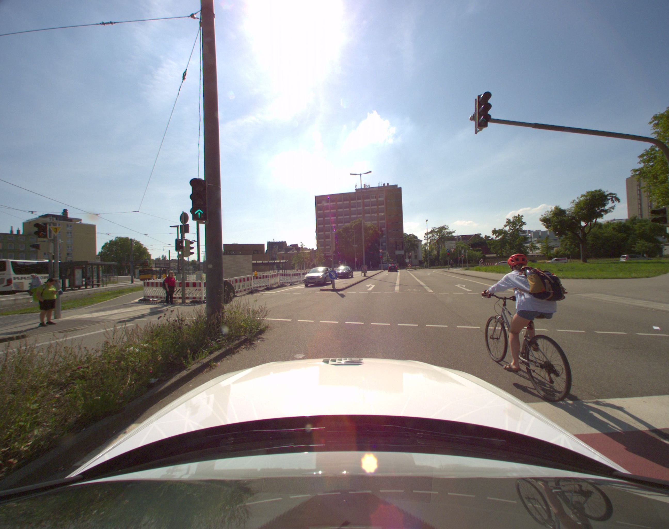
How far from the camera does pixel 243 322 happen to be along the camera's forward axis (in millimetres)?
5394

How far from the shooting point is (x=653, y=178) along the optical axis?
80.4ft

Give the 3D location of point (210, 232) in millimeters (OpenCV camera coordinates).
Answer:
(-2680, -623, 5216)

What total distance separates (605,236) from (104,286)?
117632 mm

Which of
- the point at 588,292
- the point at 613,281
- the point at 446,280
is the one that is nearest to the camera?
the point at 588,292

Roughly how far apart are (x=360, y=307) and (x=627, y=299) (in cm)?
1005

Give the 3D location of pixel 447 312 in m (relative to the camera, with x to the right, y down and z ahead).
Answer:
(3.40, 1.52, 7.86)

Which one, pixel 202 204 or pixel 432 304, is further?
pixel 432 304

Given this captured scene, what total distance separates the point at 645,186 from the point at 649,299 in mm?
28428

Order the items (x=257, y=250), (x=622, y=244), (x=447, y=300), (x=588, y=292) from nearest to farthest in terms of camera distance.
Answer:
(x=447, y=300)
(x=588, y=292)
(x=257, y=250)
(x=622, y=244)

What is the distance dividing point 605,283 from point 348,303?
14.8 metres

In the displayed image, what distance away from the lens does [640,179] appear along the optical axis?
26481 mm

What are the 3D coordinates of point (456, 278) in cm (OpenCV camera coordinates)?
(1132, 148, 2415)

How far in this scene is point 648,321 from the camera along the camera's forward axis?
6.16m

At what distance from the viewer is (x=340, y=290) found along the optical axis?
15169mm

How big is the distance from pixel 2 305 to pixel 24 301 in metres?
1.55

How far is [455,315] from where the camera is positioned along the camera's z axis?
7363 millimetres

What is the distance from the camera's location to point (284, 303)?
10.5 meters

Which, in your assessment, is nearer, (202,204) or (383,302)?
(202,204)

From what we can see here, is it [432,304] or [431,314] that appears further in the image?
[432,304]

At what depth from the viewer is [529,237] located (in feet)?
243

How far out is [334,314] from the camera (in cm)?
778

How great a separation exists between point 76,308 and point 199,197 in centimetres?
1338
